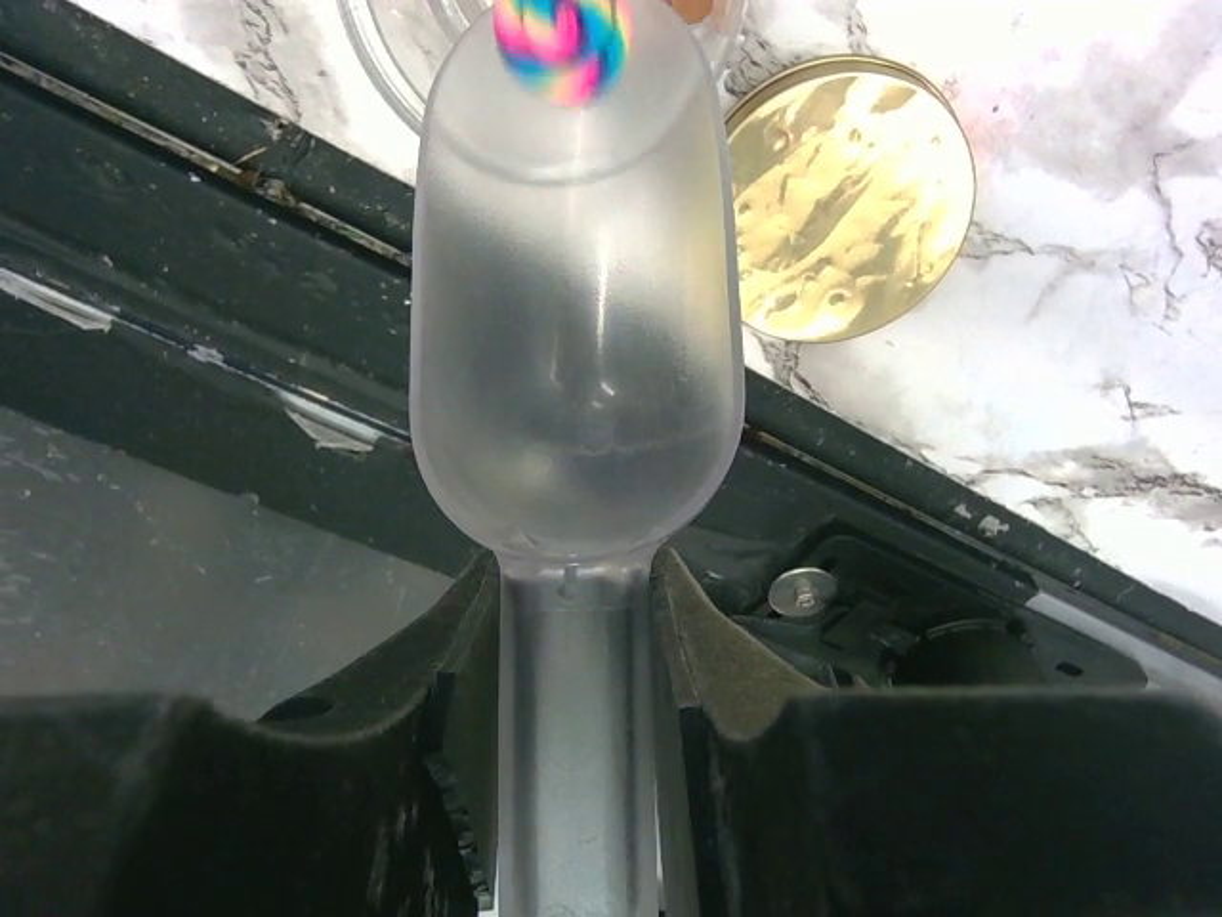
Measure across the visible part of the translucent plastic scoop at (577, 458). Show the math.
Actual span: about 5.4 cm
Edges: (419, 458), (730, 458)
Span in the image = 730 - 419 = 311 px
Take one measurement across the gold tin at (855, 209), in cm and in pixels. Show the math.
Actual span: about 8.0 cm
Edges: (843, 56), (865, 330)
Span in the image = sqrt((865 - 843)^2 + (330 - 56)^2) = 275 px
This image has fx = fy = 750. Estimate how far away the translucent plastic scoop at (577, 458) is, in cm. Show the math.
Depth = focal length * actual span / span in the image = 750 * 5.4 / 311 = 13.0 cm
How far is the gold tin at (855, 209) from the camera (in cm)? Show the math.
Depth = focal length * actual span / span in the image = 750 * 8.0 / 275 = 21.8 cm
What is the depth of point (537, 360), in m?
0.12
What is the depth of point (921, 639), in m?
0.34
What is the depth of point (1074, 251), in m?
0.24
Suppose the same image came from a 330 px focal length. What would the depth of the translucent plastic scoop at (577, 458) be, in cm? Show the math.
Depth = focal length * actual span / span in the image = 330 * 5.4 / 311 = 5.7 cm
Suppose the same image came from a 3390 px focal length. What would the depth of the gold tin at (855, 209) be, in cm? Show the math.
Depth = focal length * actual span / span in the image = 3390 * 8.0 / 275 = 98.6 cm
